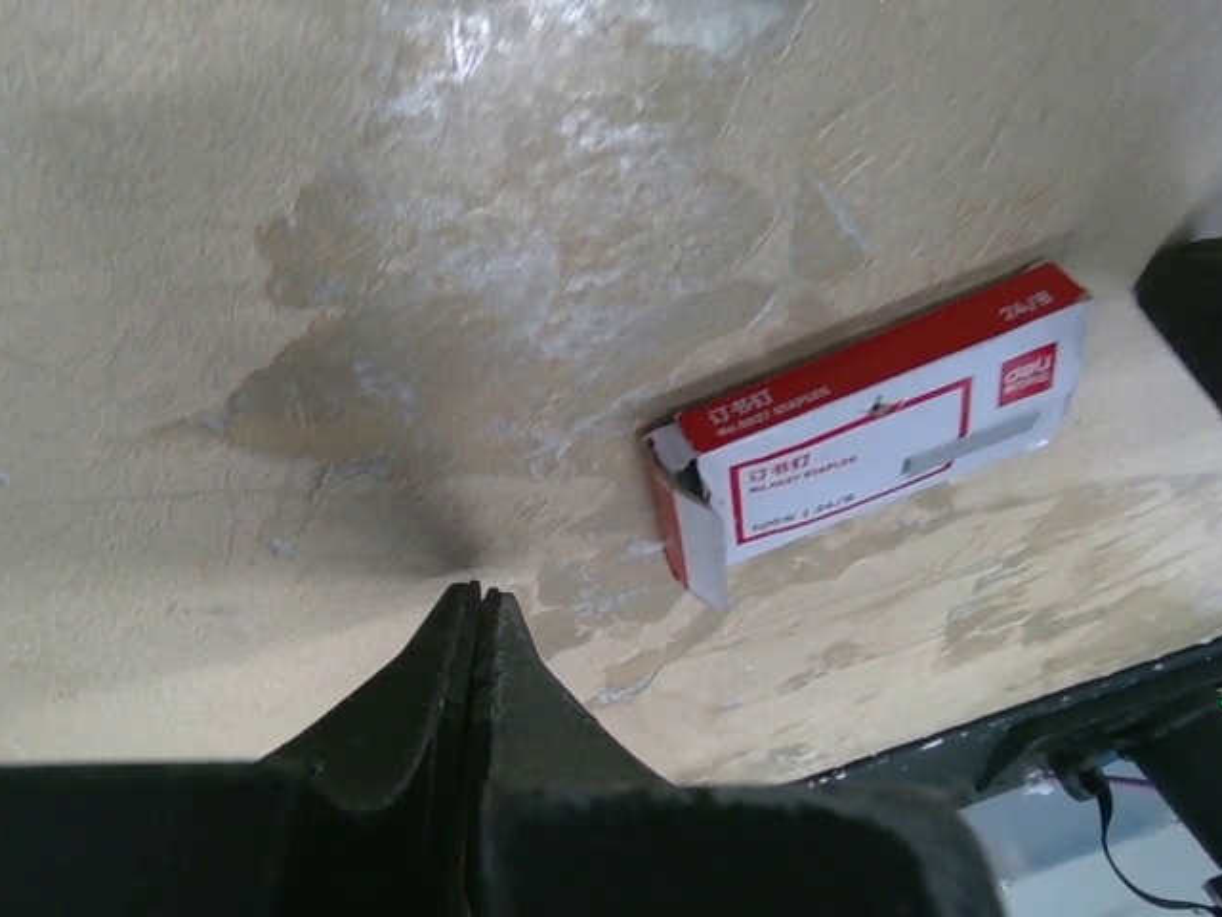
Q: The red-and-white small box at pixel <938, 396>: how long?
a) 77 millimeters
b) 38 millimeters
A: a
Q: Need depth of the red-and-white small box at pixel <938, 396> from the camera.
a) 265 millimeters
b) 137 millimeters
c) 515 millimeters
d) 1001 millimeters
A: b
